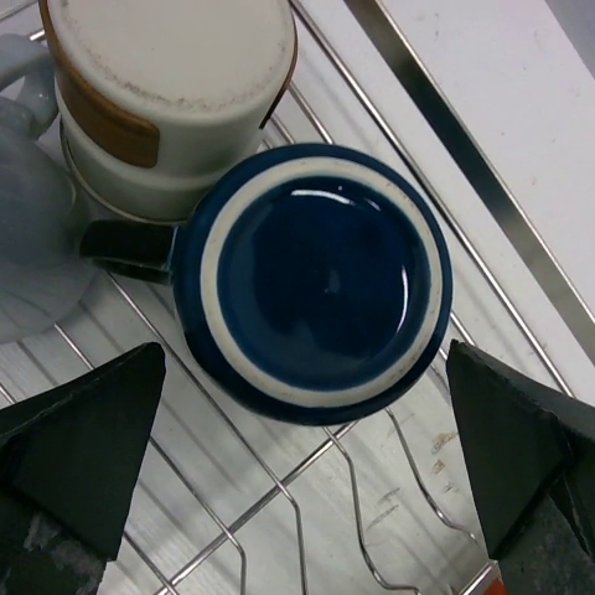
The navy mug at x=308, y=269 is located 3.5 cm from the end effector's fingertips.
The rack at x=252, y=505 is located 12.1 cm from the end effector's fingertips.
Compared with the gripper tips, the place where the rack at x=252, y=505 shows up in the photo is lower.
